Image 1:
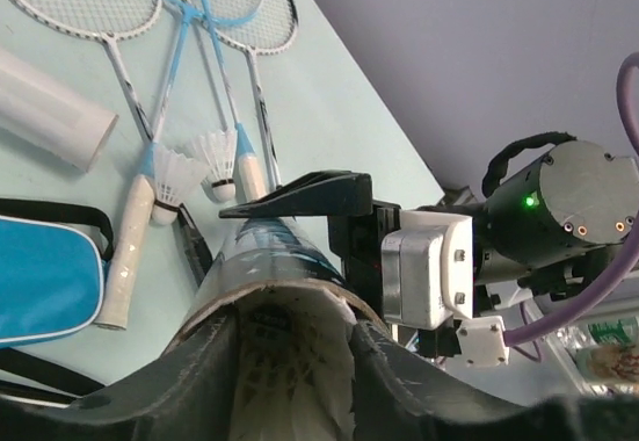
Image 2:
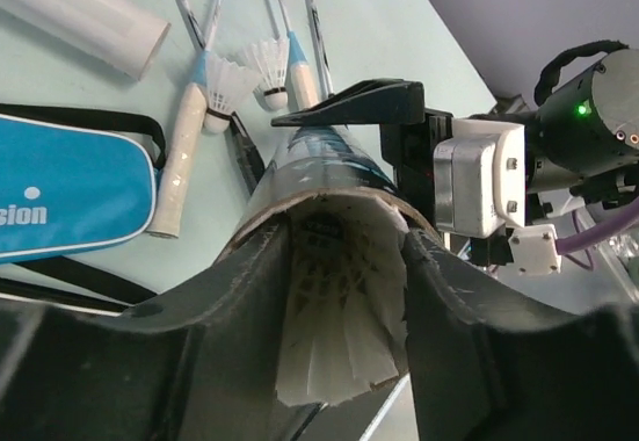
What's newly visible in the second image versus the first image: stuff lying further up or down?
down

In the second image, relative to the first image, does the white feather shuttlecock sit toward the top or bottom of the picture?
top

